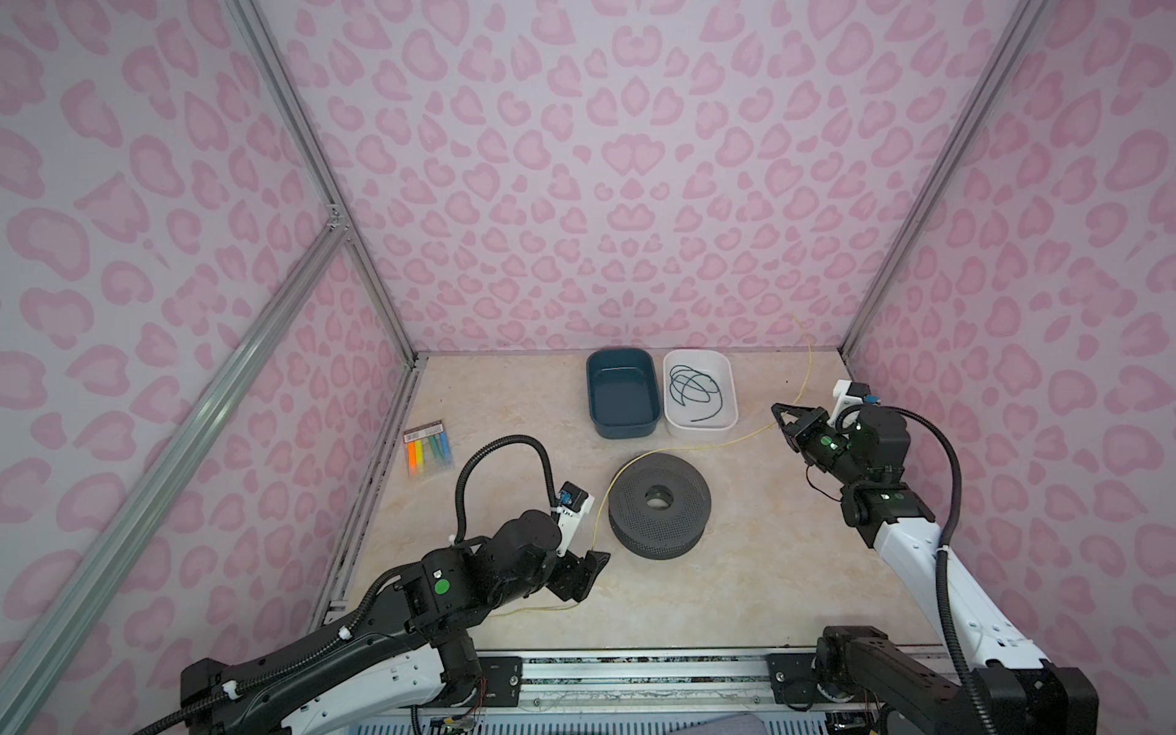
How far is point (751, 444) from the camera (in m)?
1.055
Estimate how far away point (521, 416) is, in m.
1.102
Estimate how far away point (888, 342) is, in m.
1.105
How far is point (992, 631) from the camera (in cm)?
43.2
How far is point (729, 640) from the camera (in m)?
0.796
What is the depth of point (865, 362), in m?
1.207
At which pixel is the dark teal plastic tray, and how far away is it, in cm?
(625, 382), 117.1 cm
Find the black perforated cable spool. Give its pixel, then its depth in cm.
(665, 521), 86.0 cm
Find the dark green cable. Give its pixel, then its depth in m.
(718, 387), 1.152 m
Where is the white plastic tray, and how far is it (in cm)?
(700, 397), 112.4 cm
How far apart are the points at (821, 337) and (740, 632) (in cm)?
79.7
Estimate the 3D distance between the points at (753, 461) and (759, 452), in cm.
2.8
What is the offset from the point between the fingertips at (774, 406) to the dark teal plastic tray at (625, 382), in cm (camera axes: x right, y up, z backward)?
-24.5, 4.9, -37.1
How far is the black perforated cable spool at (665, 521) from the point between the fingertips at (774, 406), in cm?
29.1
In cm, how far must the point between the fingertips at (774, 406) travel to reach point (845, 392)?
11.5
